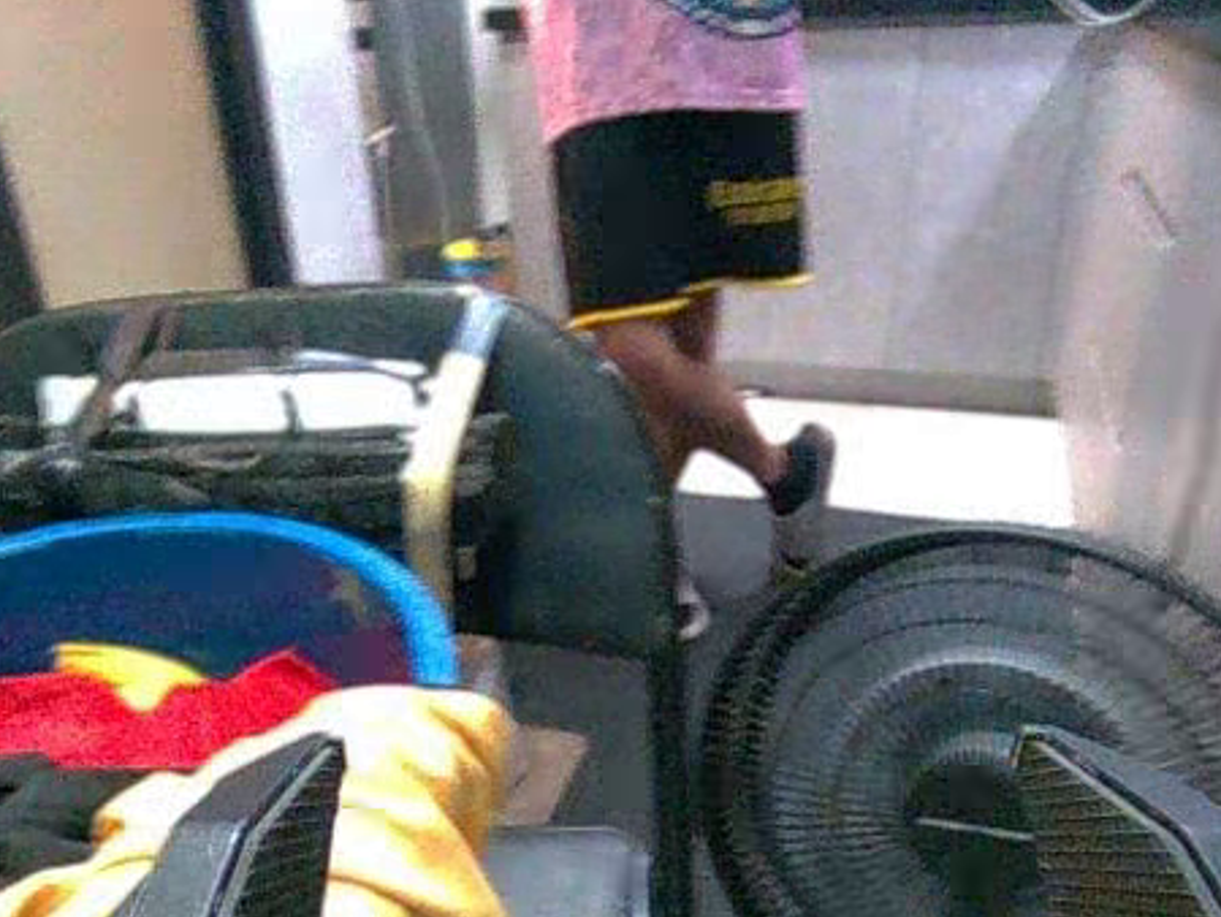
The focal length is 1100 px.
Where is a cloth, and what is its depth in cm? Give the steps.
Location: (622, 50)
Edge pixels: (535, 63), (798, 53)
Apparent size = √((798 - 535)² + (63 - 53)²) = 263 px
Actual size ≈ 29.6 cm
Depth = focal length · actual size / apparent size = 1100 · 29.6 / 263 = 123.8 cm
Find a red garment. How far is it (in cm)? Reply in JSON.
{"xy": [66, 717], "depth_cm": 48.8}
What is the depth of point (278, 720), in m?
0.477
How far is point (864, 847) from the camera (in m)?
0.617
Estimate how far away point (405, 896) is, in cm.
28.2
